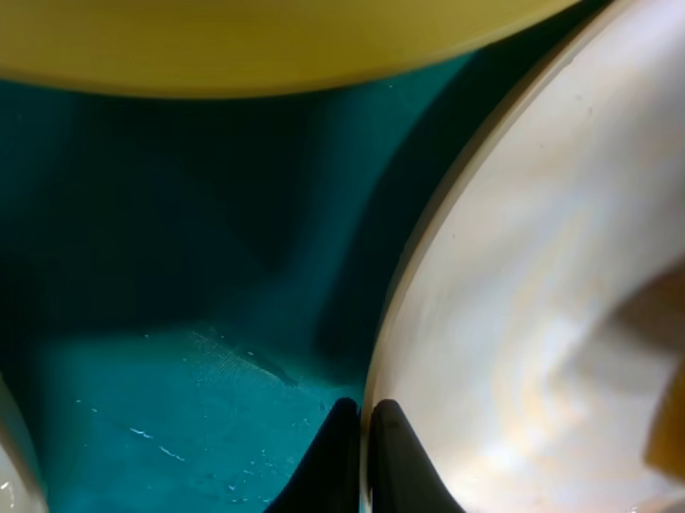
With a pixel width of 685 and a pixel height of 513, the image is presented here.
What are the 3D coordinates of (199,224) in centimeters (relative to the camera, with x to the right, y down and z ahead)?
(-2.5, -0.6, 8.2)

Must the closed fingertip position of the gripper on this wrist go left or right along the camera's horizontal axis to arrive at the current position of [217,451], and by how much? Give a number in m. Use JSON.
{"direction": "left", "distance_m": 0.033}

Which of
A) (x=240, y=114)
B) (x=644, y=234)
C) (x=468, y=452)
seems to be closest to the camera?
(x=240, y=114)

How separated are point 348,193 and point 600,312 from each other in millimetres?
66

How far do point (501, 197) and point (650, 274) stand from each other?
4.5 cm

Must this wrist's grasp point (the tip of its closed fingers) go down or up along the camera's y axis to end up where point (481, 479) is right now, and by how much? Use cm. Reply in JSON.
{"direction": "down", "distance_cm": 2.6}

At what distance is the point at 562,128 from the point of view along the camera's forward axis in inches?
3.21

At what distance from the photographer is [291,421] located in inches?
4.18

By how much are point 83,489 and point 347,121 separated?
98 mm

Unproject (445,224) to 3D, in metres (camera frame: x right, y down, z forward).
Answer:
(0.020, -0.006, 0.086)

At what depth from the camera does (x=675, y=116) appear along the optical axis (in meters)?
0.084

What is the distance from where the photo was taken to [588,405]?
0.380ft

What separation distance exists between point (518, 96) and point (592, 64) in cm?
1.4

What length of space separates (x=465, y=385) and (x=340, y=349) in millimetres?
31

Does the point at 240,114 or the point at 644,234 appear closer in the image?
the point at 240,114

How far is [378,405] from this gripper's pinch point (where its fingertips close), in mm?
10

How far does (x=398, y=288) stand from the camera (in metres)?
0.092

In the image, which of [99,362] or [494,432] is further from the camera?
[494,432]

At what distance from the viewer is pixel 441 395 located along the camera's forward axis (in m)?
0.105

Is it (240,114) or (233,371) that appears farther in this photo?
(233,371)

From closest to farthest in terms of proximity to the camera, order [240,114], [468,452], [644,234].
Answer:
[240,114] < [644,234] < [468,452]

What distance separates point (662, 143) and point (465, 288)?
47 mm

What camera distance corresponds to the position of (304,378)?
10.1 cm

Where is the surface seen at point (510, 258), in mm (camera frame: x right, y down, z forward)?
(34, 0, 91)

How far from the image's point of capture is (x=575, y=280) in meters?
0.097

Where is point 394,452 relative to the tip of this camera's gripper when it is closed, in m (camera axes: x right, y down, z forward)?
(0.004, -0.005, -0.026)

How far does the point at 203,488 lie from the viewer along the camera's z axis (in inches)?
4.39
